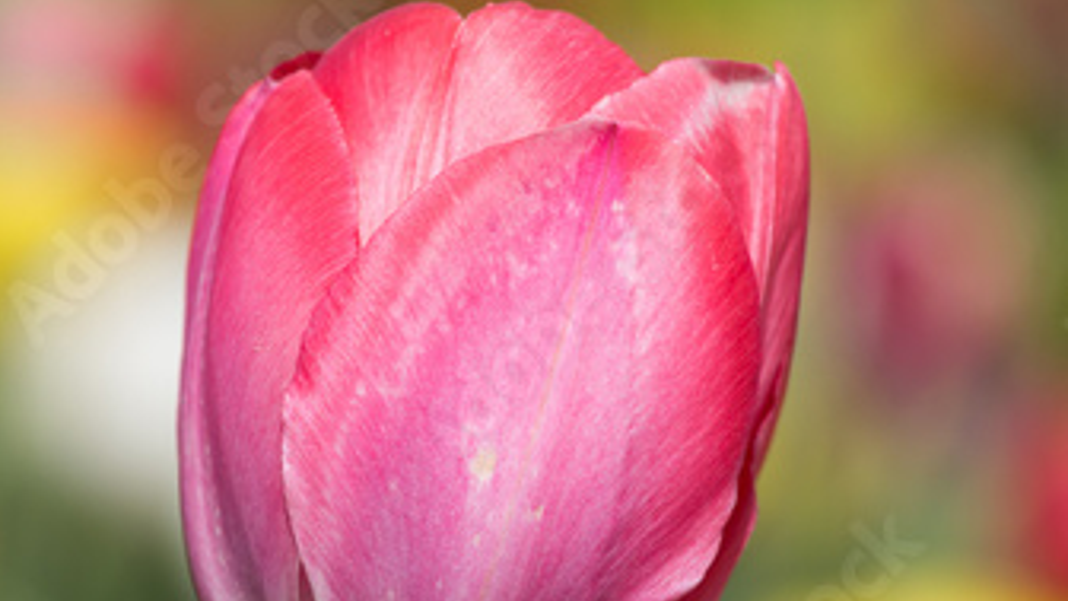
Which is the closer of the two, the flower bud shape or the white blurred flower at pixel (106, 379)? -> The flower bud shape
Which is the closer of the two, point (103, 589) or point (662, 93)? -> Point (662, 93)
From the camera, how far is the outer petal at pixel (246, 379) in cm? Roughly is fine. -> 30 cm
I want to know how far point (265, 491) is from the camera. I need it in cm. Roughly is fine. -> 30 cm
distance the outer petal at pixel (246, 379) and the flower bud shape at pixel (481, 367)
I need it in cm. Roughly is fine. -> 2 cm
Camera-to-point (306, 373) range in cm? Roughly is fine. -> 30 cm
